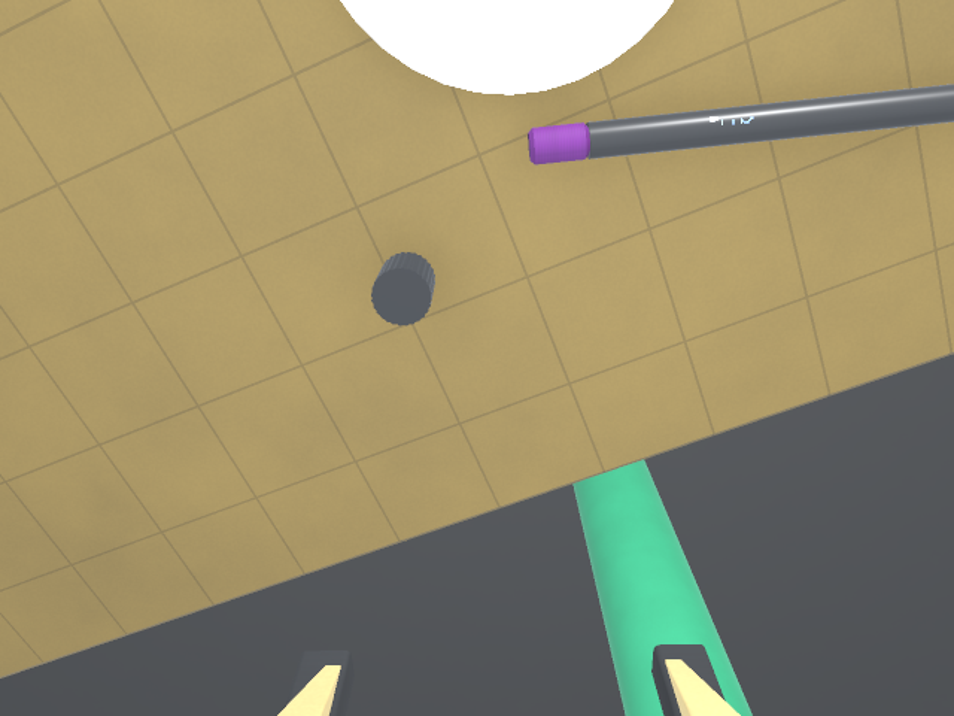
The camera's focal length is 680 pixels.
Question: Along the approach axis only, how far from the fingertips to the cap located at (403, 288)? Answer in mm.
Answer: The cap located at (403, 288): 62 mm.

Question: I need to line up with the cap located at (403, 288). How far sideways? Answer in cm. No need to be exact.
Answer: Approximately 2 cm to the left.

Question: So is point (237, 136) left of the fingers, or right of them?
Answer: Left for point (237, 136).

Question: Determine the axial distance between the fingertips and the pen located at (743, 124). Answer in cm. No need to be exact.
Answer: Close to 7 cm.

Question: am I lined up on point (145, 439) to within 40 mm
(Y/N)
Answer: N

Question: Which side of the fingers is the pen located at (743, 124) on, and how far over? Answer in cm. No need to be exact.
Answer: Just about 6 cm to the right.

